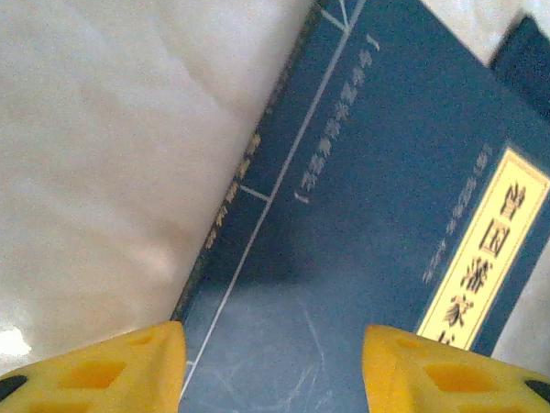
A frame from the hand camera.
Tell me how far into the scene point column 153, row 5 sits, measured from the camera. Give it in cm.
8.4 cm
Tell me how far into the scene point column 137, row 364 sits, measured from the camera. Give it in cm.
6.8 cm
Tell me how far into the scene point column 199, row 140 sits, measured from the camera. Give it in cm.
9.5 cm
Tell me how far into the scene point column 185, row 16 sits, measured from the camera. Give it in cm.
8.7 cm
Tell me how far into the scene point column 64, row 291 sits, measured from the camera. Give it in cm.
8.9 cm
Tell me how far into the scene point column 544, row 3 sits, measured from the camera. Give it in cm.
13.8 cm
